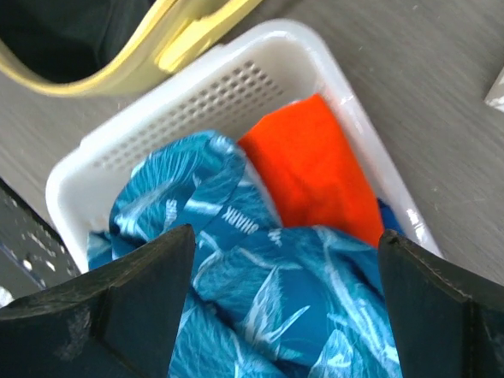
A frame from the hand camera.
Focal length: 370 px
tcp to the cloth at (284, 331) along the approach axis, how far
Reply in plain English.
Answer:
Depth-wise, along the approach, the cloth at (284, 331) lies in front of the fingers by 0.6 centimetres.
How far are the gripper fingertips from the basket at (259, 73)? Reply in plain English.
Answer:
The basket at (259, 73) is located 17.8 centimetres from the end effector's fingertips.
